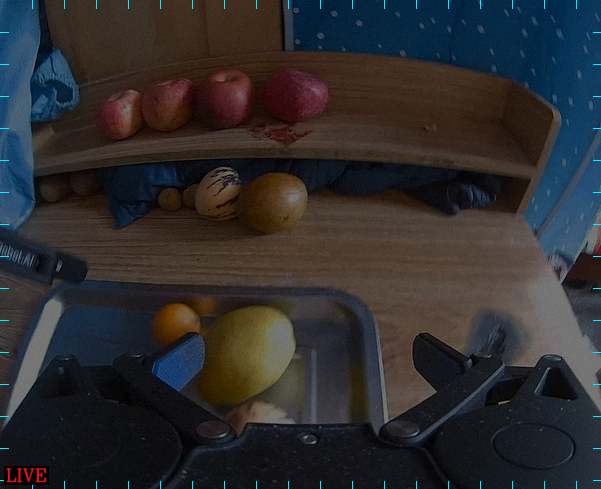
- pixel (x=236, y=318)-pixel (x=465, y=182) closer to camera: pixel (x=236, y=318)
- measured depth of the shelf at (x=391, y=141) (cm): 31
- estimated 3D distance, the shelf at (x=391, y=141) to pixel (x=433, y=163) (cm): 5
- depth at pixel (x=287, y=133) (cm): 32
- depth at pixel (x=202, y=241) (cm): 31
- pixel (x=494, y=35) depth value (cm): 28
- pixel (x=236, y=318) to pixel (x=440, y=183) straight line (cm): 26
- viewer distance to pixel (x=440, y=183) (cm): 32
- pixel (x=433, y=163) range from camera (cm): 30
